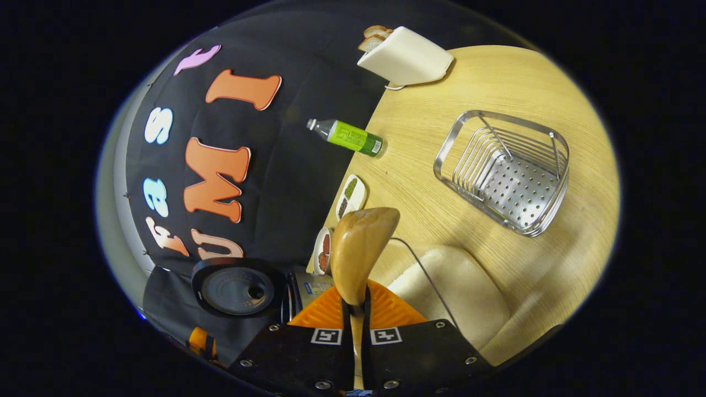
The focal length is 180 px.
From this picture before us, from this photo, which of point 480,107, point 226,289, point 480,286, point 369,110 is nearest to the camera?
point 480,286

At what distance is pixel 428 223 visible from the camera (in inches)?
10.20

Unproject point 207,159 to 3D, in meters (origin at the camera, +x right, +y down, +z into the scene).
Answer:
(-0.591, -0.195, 0.504)

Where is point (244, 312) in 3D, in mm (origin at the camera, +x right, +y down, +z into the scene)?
(-325, 369, 339)

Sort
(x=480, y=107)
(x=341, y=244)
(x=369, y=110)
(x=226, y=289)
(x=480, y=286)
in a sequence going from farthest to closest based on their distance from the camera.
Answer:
(x=369, y=110), (x=226, y=289), (x=480, y=107), (x=480, y=286), (x=341, y=244)

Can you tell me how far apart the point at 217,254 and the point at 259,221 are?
0.430m

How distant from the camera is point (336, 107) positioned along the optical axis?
0.566 m

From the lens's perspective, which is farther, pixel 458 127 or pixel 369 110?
pixel 369 110

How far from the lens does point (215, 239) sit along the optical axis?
69.7cm

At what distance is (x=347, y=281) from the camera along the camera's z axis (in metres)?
0.092

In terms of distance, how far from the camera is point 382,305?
0.305 ft

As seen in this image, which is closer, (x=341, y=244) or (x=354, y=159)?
(x=341, y=244)

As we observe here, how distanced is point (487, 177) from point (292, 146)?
62.7 centimetres

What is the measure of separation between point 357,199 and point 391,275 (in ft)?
0.872

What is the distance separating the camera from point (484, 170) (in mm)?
180

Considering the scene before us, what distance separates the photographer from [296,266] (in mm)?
964

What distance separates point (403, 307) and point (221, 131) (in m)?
0.770

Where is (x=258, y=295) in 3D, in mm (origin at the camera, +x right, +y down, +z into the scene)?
(-261, 287, 363)

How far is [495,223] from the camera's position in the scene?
6.17 inches

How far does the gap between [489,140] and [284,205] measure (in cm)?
74.7

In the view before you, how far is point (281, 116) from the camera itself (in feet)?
1.750

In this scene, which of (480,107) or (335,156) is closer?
(480,107)

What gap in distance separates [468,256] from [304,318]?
183mm
